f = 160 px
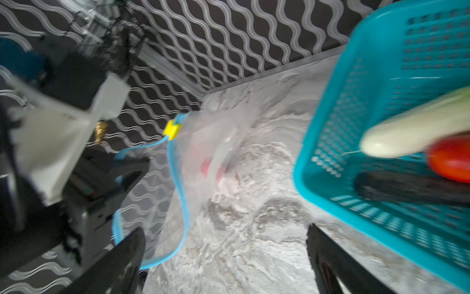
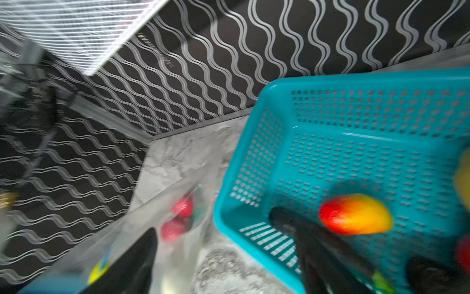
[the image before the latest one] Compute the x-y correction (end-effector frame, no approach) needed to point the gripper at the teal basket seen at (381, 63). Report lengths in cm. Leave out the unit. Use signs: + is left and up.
(-24.9, +7.4)

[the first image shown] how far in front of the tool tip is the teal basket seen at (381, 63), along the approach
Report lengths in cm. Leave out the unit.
22.0

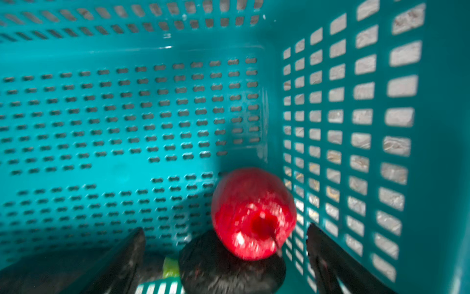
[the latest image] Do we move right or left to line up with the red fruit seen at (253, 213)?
right

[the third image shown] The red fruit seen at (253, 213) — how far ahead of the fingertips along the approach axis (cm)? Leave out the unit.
1.3

